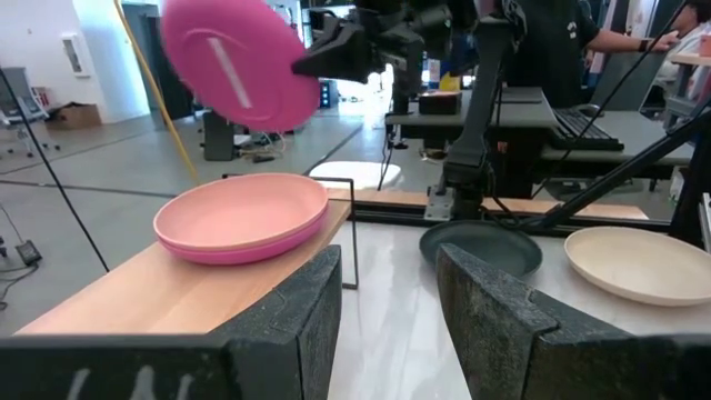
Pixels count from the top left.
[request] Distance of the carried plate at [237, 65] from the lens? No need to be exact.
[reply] 15 in
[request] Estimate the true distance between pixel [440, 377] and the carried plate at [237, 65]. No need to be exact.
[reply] 16 in
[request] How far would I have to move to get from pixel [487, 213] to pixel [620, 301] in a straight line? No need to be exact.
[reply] 12 in
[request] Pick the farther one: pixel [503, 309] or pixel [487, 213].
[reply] pixel [487, 213]
